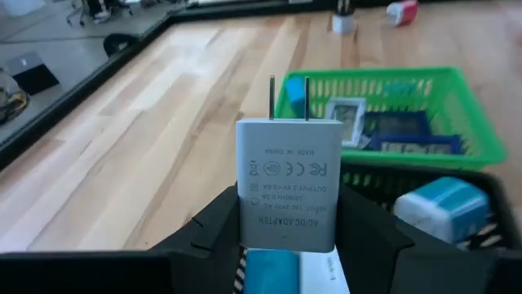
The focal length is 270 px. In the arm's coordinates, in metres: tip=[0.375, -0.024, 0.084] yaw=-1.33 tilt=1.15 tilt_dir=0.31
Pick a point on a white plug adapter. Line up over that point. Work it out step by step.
White plug adapter: pixel (289, 192)
Where the gripper would land: (287, 195)
Error right in the image ≈ 0.001 m
Error up in the image ≈ -0.010 m
Image right, in the arm's axes = (cos(yaw), sin(yaw)) = (cos(-1.33), sin(-1.33)) = (0.238, -0.971)
Image up, in the arm's axes = (-sin(yaw), cos(yaw)) = (0.971, 0.238)
Move = error right · image right + error up · image up = 0.001 · (0.238, -0.971) + (-0.010) · (0.971, 0.238) = (-0.009, -0.003) m
Target = tip + move = (0.375, -0.024) + (-0.009, -0.003) = (0.366, -0.027) m
Distance to move = √((-0.009)² + (-0.003)²) = 0.009 m
Lined up before the move (within 0.02 m)? 0.009 < 0.02, so yes
